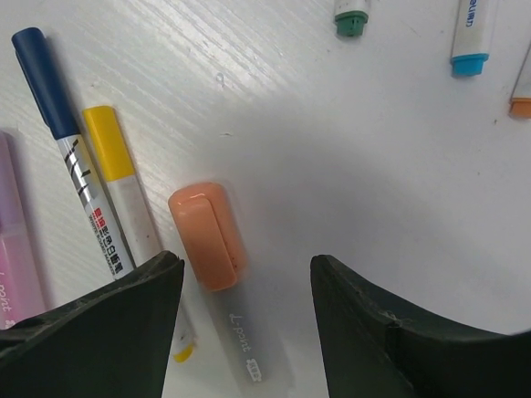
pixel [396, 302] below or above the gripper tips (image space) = below
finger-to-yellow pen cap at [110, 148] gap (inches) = 2.9
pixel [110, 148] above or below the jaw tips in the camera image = above
